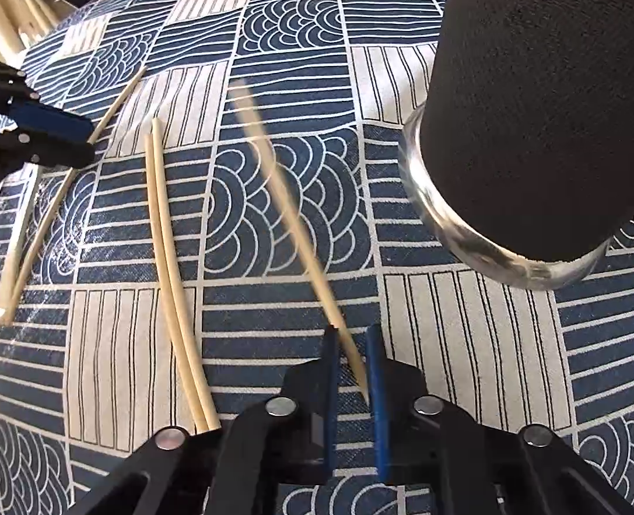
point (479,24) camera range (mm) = 72
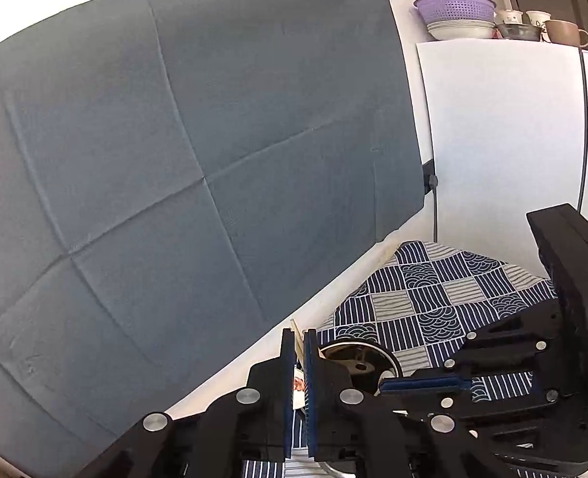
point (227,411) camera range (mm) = 68
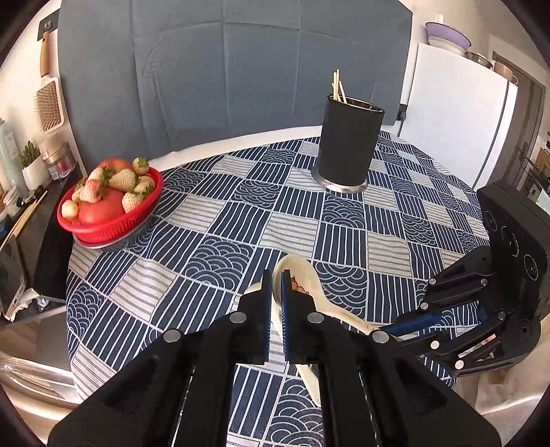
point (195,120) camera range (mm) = 432
